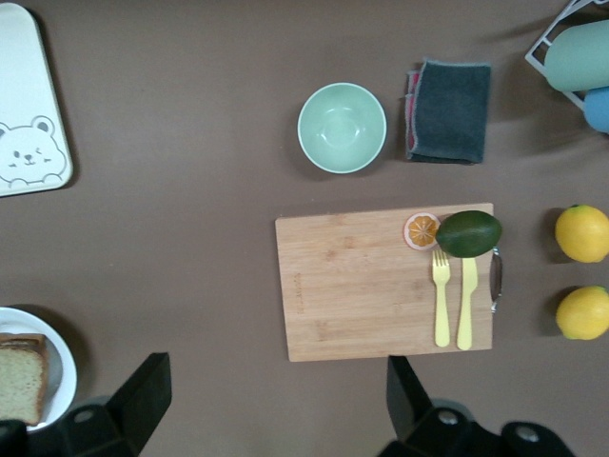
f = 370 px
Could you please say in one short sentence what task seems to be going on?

A robot seems to be arranging food and kitchen items on a table.

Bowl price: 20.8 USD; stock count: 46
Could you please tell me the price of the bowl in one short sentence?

The bowl's price is 20.8 USD.

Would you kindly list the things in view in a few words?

Cutting board, fork, knife, fruit, bowl, folded cloth, bread on a plate, bear-print tray, rack, black grippers.

From the camera's viewpoint, is the spot at pixel <507, 436> closer in than the spot at pixel <116, 118>?

yep

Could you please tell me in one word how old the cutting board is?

Unknown

What's the z-distance of the bread at <20, 375> from the camera? No need to be exact.

approx. 585 millimeters

